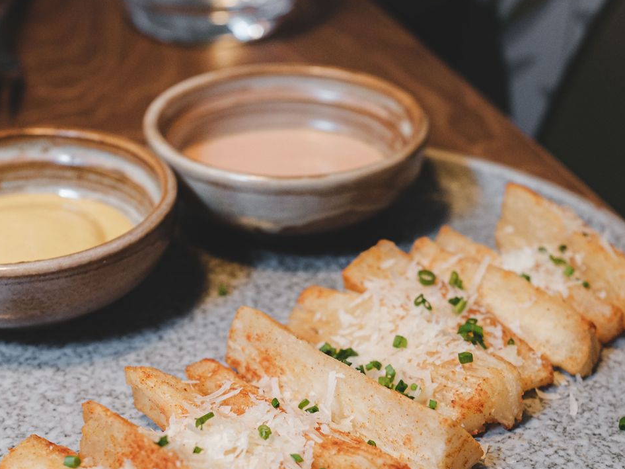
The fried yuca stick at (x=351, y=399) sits 35.0 centimetres from the camera.
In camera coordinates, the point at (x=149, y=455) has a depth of 32.7 centimetres.
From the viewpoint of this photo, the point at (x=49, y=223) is 41.3 centimetres away.
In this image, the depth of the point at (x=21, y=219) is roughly 41.6 centimetres.
